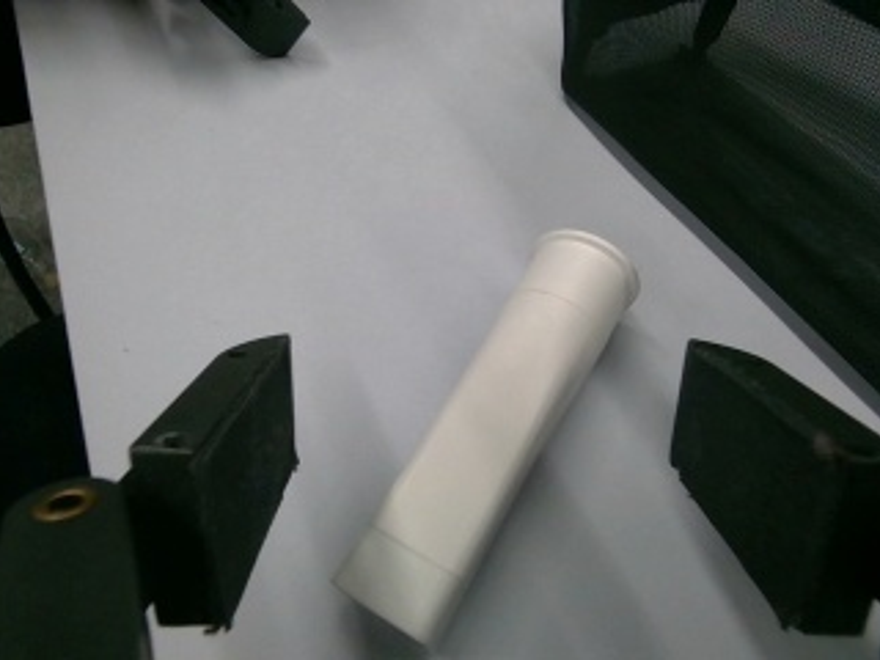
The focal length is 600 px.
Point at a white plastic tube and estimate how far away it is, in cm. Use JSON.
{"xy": [408, 570], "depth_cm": 10.1}
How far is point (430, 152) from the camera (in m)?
0.195
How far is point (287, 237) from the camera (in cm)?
17.7
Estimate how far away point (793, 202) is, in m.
0.169
